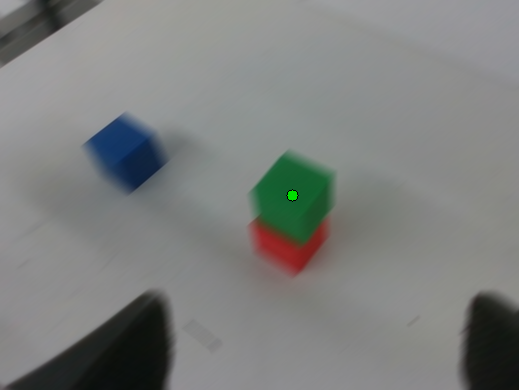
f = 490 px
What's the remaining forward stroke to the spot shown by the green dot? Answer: About 278 mm
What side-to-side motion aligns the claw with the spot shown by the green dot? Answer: 8 mm to the left
